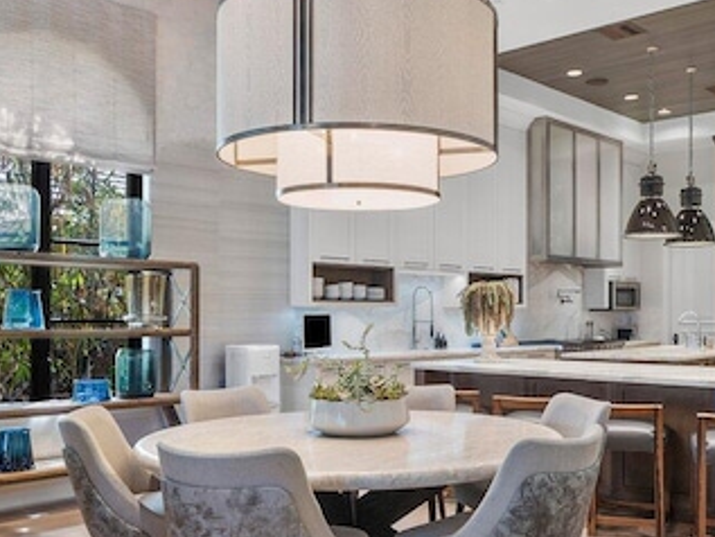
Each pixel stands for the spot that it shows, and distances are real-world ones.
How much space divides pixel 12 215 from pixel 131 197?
3.08 ft

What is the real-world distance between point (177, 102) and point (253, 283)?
51.6 inches

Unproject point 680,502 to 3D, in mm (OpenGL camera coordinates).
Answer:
(1750, -1267, -4391)

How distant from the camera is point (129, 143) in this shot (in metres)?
5.54

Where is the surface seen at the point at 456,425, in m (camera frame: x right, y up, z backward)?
(0.40, -0.63, -3.34)

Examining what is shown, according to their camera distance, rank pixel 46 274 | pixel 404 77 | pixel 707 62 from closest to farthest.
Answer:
pixel 404 77
pixel 46 274
pixel 707 62

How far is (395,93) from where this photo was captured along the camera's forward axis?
220 centimetres

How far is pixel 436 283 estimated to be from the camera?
781cm

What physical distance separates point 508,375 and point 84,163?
9.46 ft

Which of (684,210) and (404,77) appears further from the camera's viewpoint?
(684,210)

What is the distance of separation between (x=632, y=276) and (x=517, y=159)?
2683 mm

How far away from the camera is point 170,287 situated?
5.58 metres

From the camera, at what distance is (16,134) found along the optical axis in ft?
16.7

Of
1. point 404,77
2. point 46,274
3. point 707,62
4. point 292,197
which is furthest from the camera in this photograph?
point 707,62

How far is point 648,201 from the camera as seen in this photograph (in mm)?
6788

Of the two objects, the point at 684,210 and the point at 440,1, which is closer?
the point at 440,1

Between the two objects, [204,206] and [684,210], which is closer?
[204,206]

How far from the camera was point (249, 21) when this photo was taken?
2.35 metres

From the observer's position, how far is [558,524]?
2.37m

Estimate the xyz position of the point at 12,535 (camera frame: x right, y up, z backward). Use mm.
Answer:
(-1758, -1378, -4507)

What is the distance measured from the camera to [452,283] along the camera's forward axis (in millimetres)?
7833

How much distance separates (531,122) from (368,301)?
2.77 m

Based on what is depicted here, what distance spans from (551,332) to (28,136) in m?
5.65
